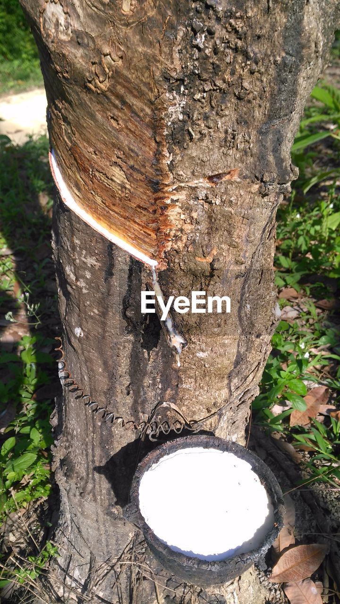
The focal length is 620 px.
How much jaw opening does the white latex sap @ column 206, row 504 require (m)?

For the white latex sap @ column 206, row 504, the width is 0.118 metres.

How far is the metal wire spiral from me, looking through this camera (m)?

Along the camera's viewing axis, the metal wire spiral is 0.556 metres out.

Camera distance of the white latex sap @ column 206, row 504 (m)?

From where the picture was taken, the white latex sap @ column 206, row 504 is about 0.535 metres away.

